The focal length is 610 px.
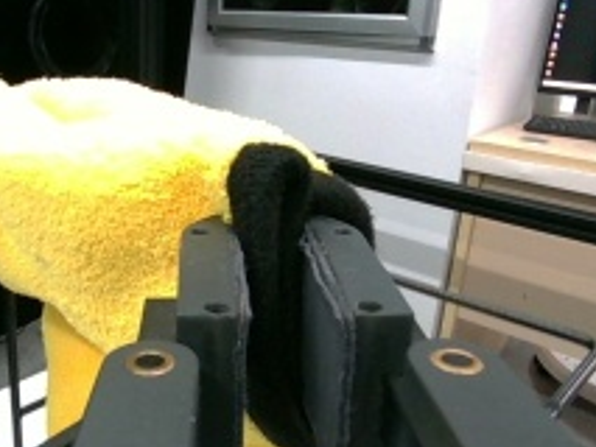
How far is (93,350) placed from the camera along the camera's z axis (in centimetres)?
15.9

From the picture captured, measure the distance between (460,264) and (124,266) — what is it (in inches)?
54.55

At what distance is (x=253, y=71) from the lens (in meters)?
1.598

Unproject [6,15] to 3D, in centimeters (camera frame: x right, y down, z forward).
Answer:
(-64.5, -46.5, 127.2)

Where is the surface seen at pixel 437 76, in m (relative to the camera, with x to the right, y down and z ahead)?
(0.290, -0.312, 1.343)

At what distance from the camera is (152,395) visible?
6.1 cm

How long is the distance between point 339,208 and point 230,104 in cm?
158.9

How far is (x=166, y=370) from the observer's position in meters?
0.066

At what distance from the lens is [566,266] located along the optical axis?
4.366ft

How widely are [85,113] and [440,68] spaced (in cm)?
126.4

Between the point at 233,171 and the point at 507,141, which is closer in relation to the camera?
the point at 233,171

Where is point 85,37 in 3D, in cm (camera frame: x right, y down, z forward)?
(-53.2, -46.7, 146.4)

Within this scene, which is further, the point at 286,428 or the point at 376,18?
the point at 376,18

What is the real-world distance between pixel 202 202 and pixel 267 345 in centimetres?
3.9

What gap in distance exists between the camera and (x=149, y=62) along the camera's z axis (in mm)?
1433

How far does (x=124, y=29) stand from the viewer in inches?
55.63

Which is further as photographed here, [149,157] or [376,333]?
[149,157]

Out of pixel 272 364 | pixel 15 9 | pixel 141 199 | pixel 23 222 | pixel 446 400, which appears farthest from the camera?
pixel 15 9

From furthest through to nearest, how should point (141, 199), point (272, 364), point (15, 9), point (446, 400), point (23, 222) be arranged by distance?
point (15, 9) > point (23, 222) > point (141, 199) > point (272, 364) > point (446, 400)

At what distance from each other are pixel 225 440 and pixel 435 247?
139.4 cm

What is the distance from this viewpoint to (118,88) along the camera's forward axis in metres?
0.165

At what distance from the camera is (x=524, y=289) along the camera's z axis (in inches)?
54.78

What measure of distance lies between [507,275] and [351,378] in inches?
55.24
